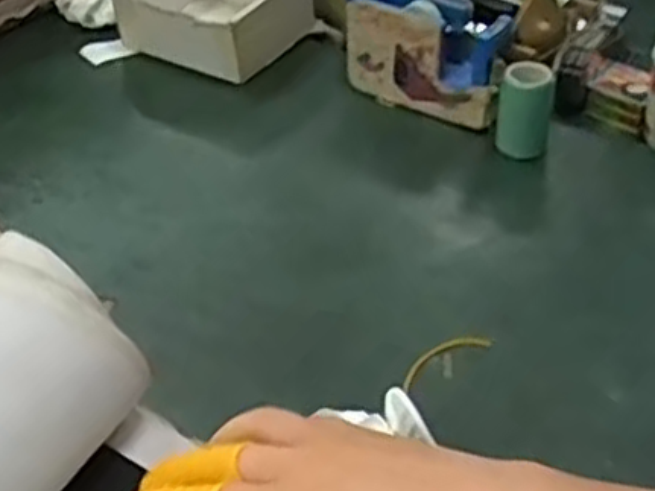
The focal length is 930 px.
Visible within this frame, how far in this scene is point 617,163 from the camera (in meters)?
0.71

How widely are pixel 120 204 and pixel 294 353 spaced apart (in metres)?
0.19

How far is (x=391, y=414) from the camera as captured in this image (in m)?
0.48

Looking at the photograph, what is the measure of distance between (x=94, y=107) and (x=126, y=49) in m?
0.09

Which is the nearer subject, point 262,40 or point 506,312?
point 506,312

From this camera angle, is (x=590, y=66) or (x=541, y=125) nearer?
(x=541, y=125)

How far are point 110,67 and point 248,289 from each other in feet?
0.99

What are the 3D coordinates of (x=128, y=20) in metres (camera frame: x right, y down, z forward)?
(-0.169, -0.192, 0.831)

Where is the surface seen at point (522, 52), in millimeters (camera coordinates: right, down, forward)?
(160, -158, 764)

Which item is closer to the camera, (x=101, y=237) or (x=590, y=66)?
(x=101, y=237)

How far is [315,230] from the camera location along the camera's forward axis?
66.1 centimetres

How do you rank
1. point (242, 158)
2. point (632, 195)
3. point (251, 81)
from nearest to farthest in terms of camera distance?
1. point (632, 195)
2. point (242, 158)
3. point (251, 81)

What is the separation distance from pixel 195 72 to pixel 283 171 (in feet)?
0.51

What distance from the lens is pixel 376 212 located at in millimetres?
670

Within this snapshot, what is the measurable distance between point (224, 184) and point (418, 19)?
19.4 cm

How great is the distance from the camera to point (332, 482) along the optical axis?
367mm

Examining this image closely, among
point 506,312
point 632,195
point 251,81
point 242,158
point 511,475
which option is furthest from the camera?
point 251,81

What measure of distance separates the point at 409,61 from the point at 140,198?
234 millimetres

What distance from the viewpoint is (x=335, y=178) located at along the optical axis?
71.4 cm

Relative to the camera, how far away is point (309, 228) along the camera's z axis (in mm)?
664

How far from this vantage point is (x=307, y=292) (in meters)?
0.62

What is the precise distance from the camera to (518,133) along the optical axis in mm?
700

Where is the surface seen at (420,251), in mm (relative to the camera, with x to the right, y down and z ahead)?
(64, 4, 636)
